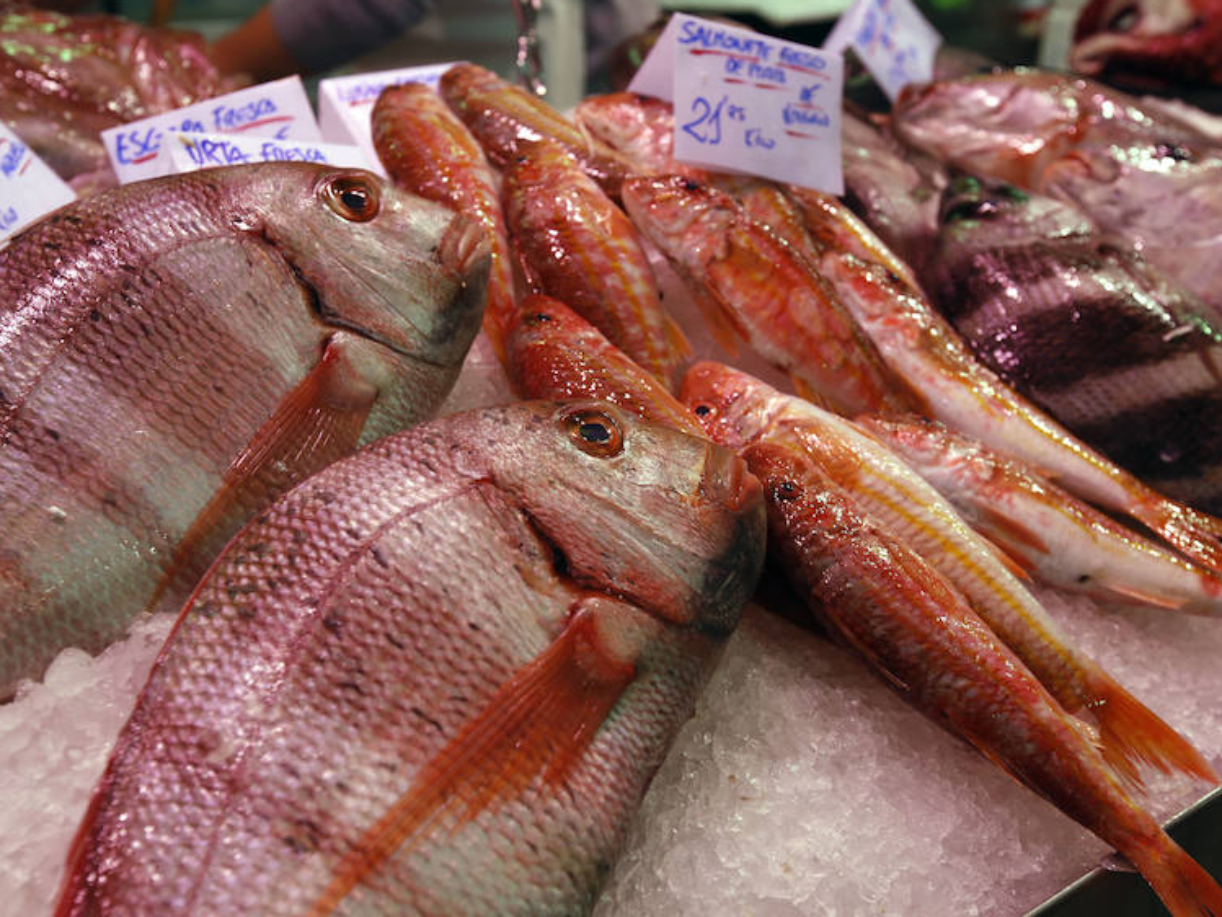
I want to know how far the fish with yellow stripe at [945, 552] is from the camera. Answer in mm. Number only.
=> 454
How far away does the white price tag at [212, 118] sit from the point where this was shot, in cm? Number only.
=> 57.1
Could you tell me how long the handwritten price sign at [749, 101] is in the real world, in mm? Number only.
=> 101
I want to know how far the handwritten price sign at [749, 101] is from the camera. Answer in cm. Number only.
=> 59.5
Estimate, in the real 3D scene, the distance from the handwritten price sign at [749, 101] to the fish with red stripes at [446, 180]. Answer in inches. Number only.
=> 6.1
